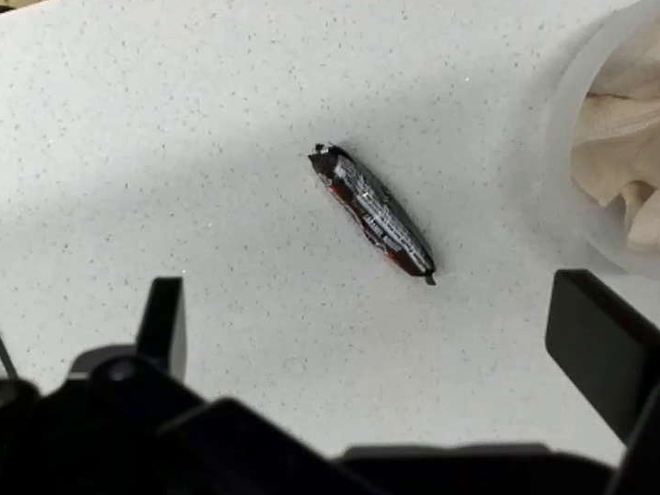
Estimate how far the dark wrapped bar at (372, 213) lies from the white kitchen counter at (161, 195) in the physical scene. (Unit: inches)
6.1
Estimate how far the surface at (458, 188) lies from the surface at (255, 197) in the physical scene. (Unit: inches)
6.0
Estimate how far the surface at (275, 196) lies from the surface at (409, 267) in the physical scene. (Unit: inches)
4.4
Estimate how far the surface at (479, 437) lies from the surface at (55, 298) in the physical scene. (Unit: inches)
14.9
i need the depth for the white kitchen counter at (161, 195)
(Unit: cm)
48.6
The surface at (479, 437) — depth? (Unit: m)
0.617
